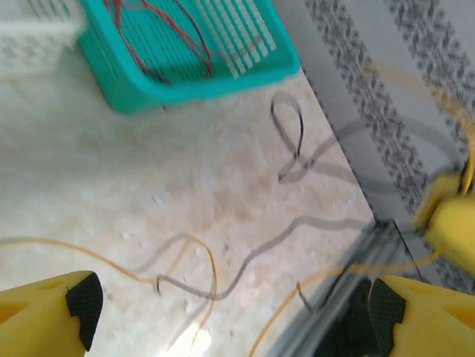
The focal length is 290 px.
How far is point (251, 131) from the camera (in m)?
0.447
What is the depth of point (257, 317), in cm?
34.6
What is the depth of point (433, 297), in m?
0.074
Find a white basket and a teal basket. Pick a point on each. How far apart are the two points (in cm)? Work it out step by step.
White basket: at (37, 27), depth ≈ 20.4 cm
Teal basket: at (245, 30), depth ≈ 40.8 cm
Difference in the image plane ≈ 18.7 cm
Depth difference = 40.8 - 20.4 = 20.4 cm
Straight-line distance = √(difference in the image plane² + depth difference²) = √(18.7² + 20.4²) = 27.7 cm
